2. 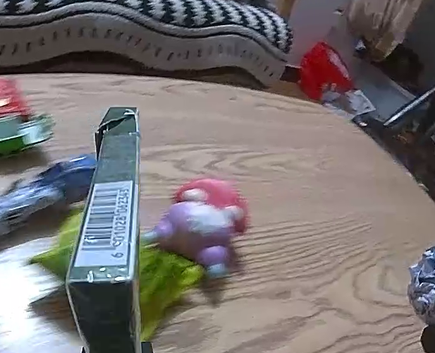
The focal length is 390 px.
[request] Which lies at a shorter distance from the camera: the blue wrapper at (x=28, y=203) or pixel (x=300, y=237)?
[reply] blue wrapper at (x=28, y=203)
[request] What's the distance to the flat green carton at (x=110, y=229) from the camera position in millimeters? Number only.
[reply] 75
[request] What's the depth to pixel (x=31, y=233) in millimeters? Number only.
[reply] 248
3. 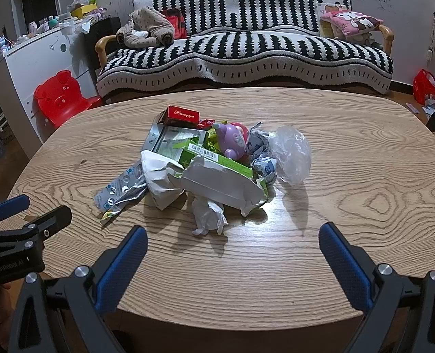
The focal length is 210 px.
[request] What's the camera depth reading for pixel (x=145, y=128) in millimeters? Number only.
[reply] 452
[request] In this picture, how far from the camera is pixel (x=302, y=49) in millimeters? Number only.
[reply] 773
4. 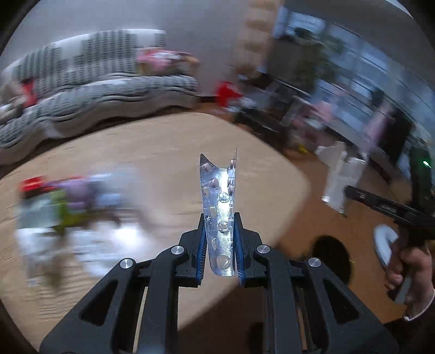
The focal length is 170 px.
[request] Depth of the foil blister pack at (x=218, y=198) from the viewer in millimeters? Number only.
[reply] 121
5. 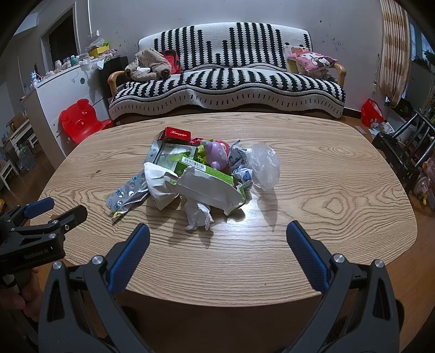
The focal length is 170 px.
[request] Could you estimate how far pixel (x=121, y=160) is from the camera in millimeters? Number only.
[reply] 404
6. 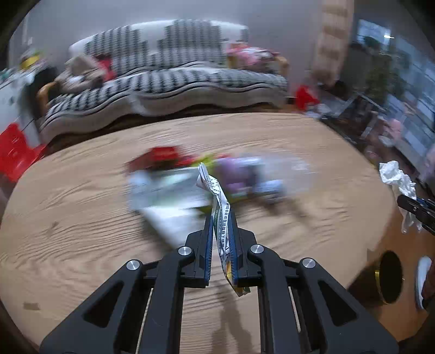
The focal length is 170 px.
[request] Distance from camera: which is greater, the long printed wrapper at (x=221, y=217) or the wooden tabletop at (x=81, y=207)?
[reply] wooden tabletop
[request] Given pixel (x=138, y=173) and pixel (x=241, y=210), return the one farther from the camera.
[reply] pixel (x=241, y=210)
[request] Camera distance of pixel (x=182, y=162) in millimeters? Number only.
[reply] 238
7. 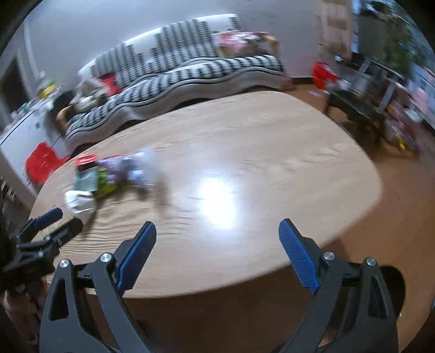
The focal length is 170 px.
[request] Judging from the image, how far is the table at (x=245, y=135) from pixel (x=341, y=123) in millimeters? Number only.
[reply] 1239
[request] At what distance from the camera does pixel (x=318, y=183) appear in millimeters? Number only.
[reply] 242
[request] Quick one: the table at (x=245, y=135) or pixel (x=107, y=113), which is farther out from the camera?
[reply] pixel (x=107, y=113)
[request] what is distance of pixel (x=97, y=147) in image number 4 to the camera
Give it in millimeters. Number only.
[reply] 355
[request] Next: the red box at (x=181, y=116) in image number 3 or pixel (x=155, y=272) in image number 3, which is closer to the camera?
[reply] pixel (x=155, y=272) in image number 3
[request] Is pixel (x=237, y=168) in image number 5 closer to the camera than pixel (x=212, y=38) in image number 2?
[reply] yes
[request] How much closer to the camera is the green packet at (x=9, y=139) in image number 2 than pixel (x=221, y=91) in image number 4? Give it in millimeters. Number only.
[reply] 1836
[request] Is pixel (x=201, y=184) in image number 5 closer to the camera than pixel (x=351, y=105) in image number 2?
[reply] yes
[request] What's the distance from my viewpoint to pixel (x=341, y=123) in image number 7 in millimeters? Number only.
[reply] 1049
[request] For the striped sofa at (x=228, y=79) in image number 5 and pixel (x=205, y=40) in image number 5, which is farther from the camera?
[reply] pixel (x=205, y=40) in image number 5
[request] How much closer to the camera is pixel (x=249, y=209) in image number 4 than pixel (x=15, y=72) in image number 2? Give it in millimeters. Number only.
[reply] 484
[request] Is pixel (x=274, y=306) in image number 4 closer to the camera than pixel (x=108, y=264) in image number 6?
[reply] yes
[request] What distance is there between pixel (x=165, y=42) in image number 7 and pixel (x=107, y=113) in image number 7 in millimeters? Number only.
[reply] 801
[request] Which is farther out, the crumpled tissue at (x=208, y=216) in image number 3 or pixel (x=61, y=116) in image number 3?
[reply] pixel (x=61, y=116) in image number 3
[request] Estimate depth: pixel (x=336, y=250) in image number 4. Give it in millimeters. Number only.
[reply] 511
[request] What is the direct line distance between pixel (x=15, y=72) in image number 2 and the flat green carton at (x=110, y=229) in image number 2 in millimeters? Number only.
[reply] 872
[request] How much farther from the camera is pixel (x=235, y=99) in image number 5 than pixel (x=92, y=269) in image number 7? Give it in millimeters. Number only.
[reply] 832
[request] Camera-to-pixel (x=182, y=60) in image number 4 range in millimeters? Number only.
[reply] 1013
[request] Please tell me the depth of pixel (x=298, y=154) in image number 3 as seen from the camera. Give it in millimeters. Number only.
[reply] 245
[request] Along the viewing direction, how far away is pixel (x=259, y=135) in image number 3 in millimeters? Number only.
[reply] 293
